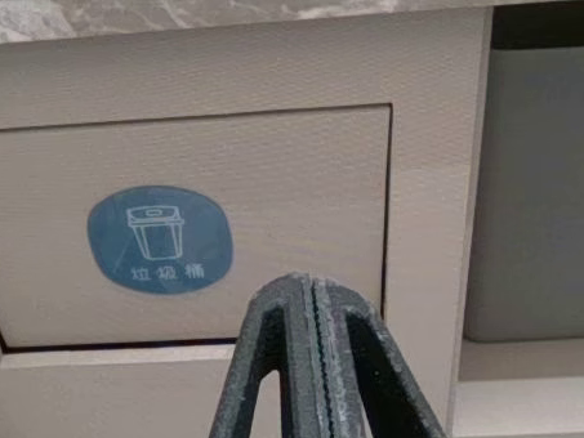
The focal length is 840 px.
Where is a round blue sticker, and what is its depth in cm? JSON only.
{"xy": [159, 228], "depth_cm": 58.1}
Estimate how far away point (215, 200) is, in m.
0.56
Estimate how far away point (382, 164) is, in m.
0.54
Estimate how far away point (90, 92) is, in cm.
50.1
